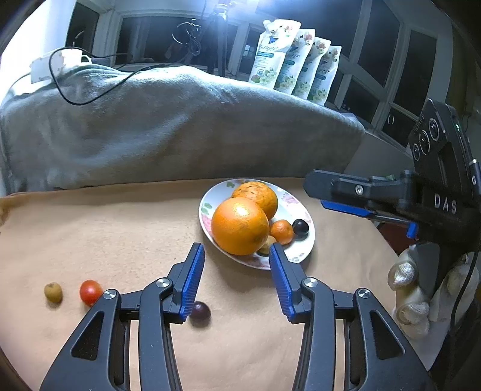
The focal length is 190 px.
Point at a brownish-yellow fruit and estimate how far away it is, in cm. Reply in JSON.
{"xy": [239, 226], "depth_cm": 18.0}
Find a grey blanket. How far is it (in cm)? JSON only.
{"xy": [181, 122], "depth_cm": 23.5}
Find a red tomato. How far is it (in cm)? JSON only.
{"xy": [90, 289], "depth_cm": 13.2}
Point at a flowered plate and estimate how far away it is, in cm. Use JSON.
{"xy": [291, 209], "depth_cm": 31.1}
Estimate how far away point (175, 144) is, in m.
0.250
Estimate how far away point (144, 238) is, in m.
0.225
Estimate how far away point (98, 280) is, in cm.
16.0
